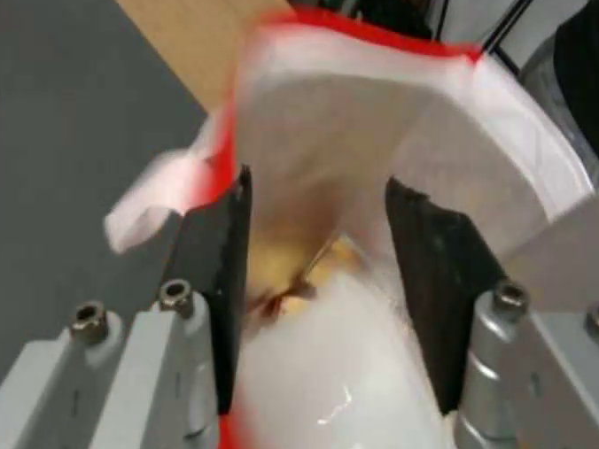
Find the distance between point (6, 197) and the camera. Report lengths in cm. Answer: 38.1
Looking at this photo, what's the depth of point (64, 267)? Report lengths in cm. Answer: 38.1
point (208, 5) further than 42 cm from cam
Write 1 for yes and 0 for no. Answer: 1
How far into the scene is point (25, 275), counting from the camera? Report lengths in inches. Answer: 14.3
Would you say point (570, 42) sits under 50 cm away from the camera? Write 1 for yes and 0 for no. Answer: 0
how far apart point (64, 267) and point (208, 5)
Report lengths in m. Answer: 0.366
